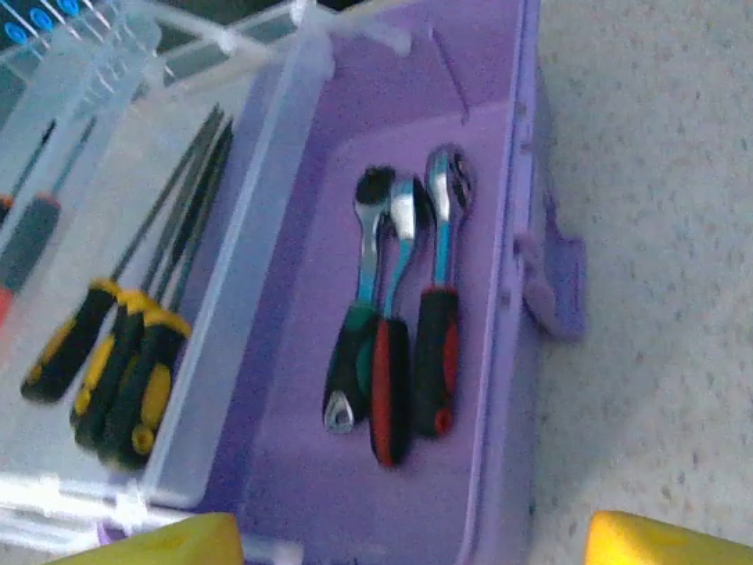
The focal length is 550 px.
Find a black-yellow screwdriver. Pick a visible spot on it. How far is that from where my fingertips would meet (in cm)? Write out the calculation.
Where the fingertips would meet: at (412, 540), depth ~ 9.3 cm
Black-yellow screwdriver: at (58, 364), depth ~ 22.8 cm
Forward = object depth - fingertip depth = 22.8 - 9.3 = 13.5 cm
Right of the fingertips ~ -14.8 cm
Down from the fingertips ~ -2.4 cm
Distance = sqrt(forward**2 + right**2 + down**2) = sqrt(13.5**2 + (-14.8)**2 + (-2.4)**2) = 20.2 cm
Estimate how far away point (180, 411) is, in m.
0.169
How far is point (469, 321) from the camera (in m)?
0.248
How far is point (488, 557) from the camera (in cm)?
13.7
